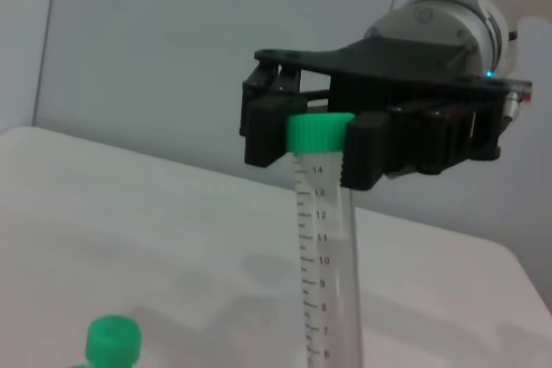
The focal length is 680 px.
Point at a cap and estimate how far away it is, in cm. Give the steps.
Position in the image: (115, 335)
Opposite edges: (87, 341), (141, 341)
Apparent span = 141 - 87 = 54 px
Actual span ~ 2.1 cm
Depth = focal length * actual span / apparent span = 680 * 2.1 / 54 = 26.4 cm
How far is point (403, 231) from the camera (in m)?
0.746
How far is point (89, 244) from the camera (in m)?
0.569
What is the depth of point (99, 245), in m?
0.571
